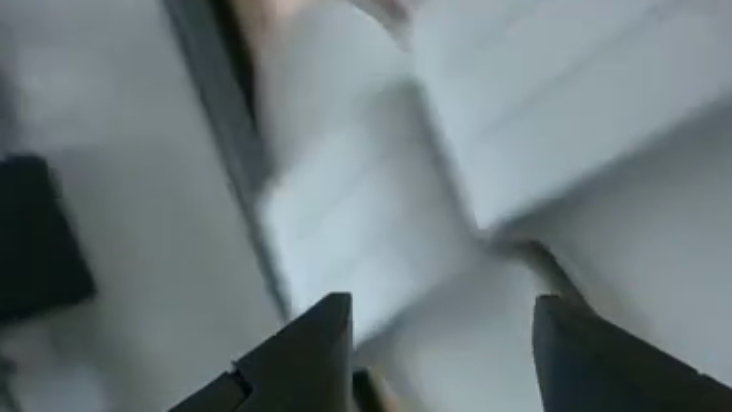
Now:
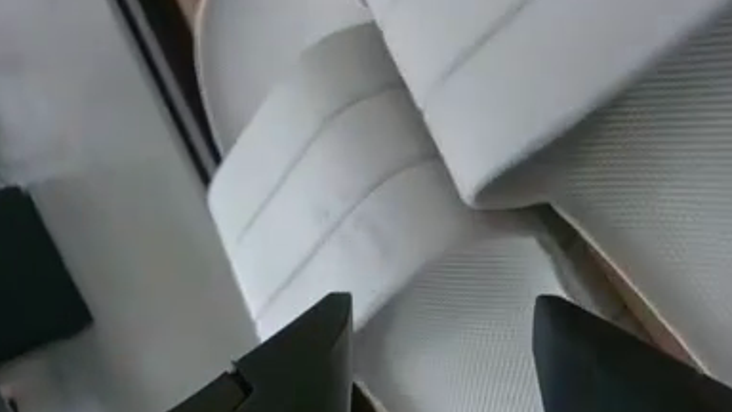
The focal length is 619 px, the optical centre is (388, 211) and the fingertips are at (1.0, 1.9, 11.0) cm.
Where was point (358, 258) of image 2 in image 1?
[389, 270]
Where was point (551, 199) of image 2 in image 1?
[544, 239]
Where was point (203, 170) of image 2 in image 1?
[228, 165]
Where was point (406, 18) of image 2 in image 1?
[452, 86]
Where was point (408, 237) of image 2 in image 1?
[430, 258]
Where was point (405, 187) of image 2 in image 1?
[429, 219]
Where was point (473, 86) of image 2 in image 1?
[497, 143]
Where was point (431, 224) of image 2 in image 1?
[448, 249]
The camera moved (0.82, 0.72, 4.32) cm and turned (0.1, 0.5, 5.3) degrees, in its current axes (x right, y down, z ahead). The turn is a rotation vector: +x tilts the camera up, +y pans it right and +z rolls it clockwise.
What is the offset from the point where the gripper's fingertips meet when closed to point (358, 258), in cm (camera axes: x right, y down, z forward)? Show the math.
Match in image 1: (389, 270)
Lens distortion: small
Corrected for the turn = (389, 270) rotated by (-0.1, -0.5, -5.3) degrees = (389, 271)
Disparity in x = 389 - 358 = 31 px
Pixels from centre = 389 - 388 = 1 px
Depth = (focal length × move right - pixels from centre × move ahead) / disparity = (619 × 0.82 - 1 × 4.32) / 31 = (507.58 - 4.32) / 31 = 503.26 / 31 = 16.2 cm
Right of the camera = (x - centre x) × depth / focal length = (358 - 388) × 16.2 / 619 = -0.8 cm
Down from the camera = (y - centre y) × depth / focal length = (258 - 211) × 16.2 / 619 = 1.2 cm
From the fingertips = (right, down, depth) - fingertips = (-0.8, 1.2, 16.2) - (1.0, 1.9, 11.0) = (-1.8, -0.7, 5.2) cm
Is that point where the fingertips would close? no
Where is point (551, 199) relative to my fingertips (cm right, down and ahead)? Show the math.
Match in image 1: (544, 239)
Lens distortion: small
Corrected for the turn = (544, 239) rotated by (-0.1, -0.5, -5.3) degrees = (540, 226)
Disparity in y = 226 - 199 = 27 px
Pixels from centre = 226 - 211 = 15 px
Depth = (focal length × move down - pixels from centre × move ahead) / disparity = (619 × 0.72 - 15 × 4.32) / 27 = (445.68 - 64.8) / 27 = 380.88 / 27 = 14.1 cm
Right of the camera = (x - centre x) × depth / focal length = (551 - 388) × 14.1 / 619 = 3.7 cm
Down from the camera = (y - centre y) × depth / focal length = (199 - 211) × 14.1 / 619 = -0.3 cm
From the fingertips = (right, down, depth) - fingertips = (3.7, -0.3, 14.1) - (1.0, 1.9, 11.0) = (2.7, -2.2, 3.1) cm
Is that point where the fingertips would close? no
